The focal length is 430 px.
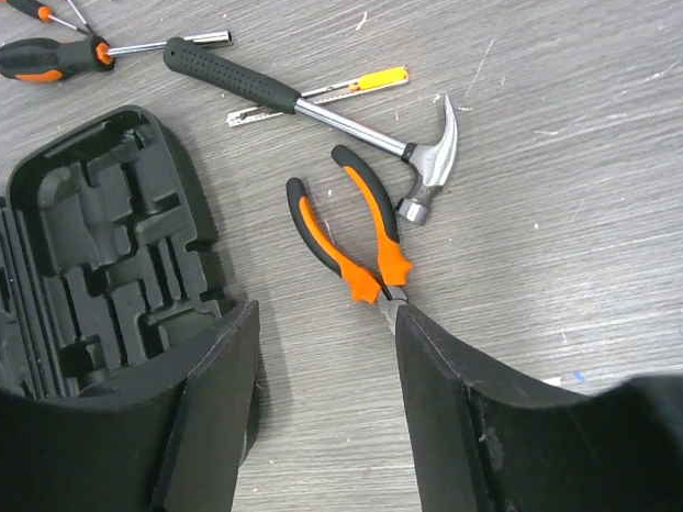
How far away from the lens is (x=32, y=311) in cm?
30.3

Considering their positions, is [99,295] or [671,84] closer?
[671,84]

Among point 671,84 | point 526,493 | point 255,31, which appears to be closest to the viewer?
point 526,493

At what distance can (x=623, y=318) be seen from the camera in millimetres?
232

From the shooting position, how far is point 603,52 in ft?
0.79

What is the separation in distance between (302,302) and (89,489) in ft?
0.75

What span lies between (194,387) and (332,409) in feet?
0.68

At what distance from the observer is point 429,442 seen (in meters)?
0.10

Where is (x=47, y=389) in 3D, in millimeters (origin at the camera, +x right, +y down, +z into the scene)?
(-209, 95, 298)

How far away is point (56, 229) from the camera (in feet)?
1.04

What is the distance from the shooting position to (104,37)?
0.33m

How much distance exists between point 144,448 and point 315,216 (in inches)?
9.00

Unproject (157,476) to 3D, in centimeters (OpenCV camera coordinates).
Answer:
(-2.8, 3.4, 6.4)

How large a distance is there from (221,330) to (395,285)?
15.1 centimetres

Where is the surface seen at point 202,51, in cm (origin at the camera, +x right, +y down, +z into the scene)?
(-9.3, -13.8, 28.8)

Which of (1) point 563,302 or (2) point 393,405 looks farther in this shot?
(2) point 393,405

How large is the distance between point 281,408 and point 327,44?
241 mm

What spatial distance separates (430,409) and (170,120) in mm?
293

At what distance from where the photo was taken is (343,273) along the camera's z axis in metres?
0.26

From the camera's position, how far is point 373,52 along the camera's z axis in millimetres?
275

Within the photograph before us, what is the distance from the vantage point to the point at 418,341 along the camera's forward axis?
0.11 metres

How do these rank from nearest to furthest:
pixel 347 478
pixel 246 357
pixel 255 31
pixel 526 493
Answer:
pixel 526 493 → pixel 246 357 → pixel 347 478 → pixel 255 31
